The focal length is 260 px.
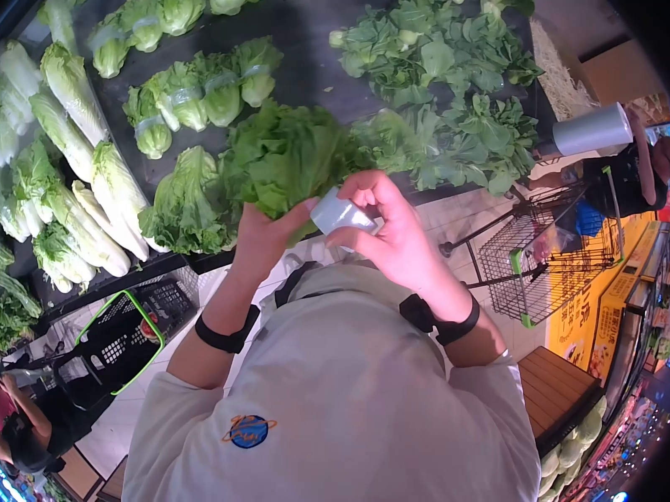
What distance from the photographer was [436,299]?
0.886ft

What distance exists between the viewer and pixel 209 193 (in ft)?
1.537

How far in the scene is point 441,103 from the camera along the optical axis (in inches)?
22.47

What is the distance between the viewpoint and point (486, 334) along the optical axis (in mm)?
297

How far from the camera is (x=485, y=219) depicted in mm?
1564

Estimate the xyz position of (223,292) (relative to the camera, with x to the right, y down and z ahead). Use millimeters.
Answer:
(-137, 51, 296)

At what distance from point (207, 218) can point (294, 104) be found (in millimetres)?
330

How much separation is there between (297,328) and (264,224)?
0.474 ft

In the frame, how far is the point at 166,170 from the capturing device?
0.503 m

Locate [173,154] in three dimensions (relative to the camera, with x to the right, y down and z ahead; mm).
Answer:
(-376, -235, 495)

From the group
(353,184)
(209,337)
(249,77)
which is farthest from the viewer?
(249,77)

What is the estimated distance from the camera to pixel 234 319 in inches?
12.25

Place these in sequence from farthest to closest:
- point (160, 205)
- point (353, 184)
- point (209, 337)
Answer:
point (160, 205), point (209, 337), point (353, 184)

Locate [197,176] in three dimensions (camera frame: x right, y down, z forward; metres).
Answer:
(-0.270, -0.153, 0.447)

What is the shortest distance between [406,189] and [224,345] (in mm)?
606

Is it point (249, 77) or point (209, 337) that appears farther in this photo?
point (249, 77)

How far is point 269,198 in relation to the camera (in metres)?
0.284

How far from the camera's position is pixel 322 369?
10.84 inches

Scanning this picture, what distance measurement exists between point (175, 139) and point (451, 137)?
2.366ft

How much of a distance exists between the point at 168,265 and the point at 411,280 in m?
0.763

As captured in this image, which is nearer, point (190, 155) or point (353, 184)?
point (353, 184)

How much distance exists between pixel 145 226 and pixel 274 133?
46.4 centimetres

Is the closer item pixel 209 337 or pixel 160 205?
pixel 209 337
